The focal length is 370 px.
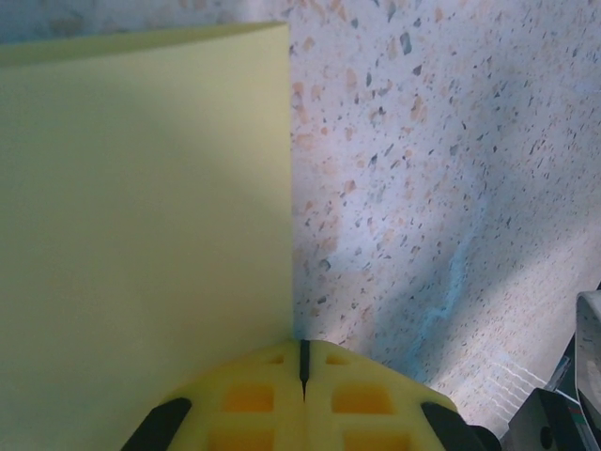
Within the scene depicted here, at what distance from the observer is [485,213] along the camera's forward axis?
140 millimetres

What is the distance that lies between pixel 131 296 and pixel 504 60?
0.116 metres

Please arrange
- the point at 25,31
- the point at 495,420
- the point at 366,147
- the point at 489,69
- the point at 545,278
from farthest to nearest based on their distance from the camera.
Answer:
the point at 495,420 → the point at 545,278 → the point at 489,69 → the point at 366,147 → the point at 25,31

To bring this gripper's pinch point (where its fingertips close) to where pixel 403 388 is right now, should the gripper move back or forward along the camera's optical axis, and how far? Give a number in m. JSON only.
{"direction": "back", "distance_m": 0.026}

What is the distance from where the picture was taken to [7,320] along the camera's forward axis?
50 mm

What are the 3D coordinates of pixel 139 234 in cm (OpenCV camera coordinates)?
(-2.5, 0.1, 5.6)

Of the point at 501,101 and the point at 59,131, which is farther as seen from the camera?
the point at 501,101

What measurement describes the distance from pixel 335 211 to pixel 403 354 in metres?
0.084

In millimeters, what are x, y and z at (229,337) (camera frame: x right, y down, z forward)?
(-15, 24, 76)

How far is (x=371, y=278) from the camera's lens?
4.10 inches

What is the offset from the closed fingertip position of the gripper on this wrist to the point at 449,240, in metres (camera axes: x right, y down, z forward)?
(0.051, -0.029, 0.034)

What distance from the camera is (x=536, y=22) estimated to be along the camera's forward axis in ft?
0.358

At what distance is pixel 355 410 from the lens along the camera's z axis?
0.231 feet

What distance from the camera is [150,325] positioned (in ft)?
0.211

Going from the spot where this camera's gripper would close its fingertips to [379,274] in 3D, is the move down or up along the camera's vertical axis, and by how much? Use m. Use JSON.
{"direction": "up", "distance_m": 0.020}

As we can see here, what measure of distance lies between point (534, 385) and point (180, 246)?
19.74 inches

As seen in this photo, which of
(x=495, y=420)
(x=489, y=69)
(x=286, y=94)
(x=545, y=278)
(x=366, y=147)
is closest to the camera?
(x=286, y=94)

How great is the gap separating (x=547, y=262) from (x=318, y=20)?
240mm

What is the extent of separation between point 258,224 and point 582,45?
15.1 cm

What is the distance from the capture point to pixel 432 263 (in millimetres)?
125

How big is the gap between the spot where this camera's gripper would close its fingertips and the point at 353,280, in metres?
0.024

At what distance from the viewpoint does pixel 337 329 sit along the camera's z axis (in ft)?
0.338

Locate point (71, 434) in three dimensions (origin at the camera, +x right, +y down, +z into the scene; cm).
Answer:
(-4.0, 3.7, 6.3)

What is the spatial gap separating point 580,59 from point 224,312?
0.543 ft

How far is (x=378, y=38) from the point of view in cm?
7.2

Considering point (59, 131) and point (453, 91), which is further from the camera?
point (453, 91)

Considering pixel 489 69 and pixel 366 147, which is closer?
pixel 366 147
